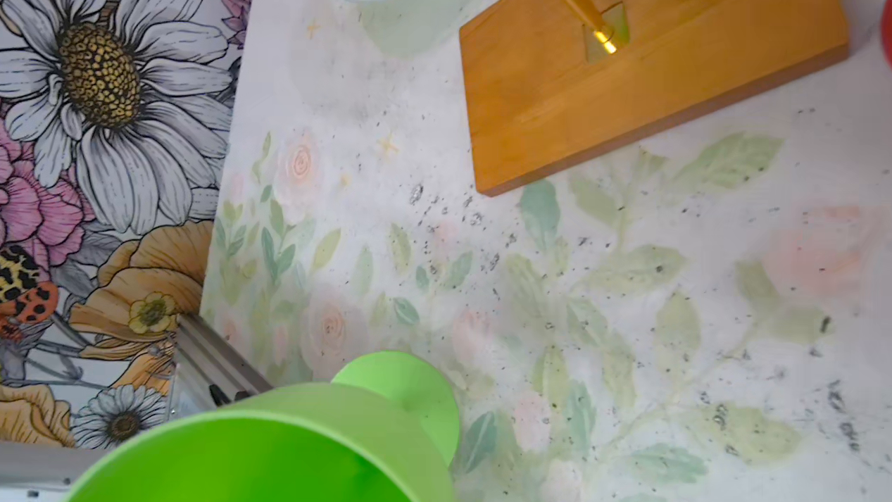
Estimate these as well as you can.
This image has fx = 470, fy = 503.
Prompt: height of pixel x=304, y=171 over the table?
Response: approx. 0 millimeters

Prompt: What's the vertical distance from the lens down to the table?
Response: approx. 294 millimeters

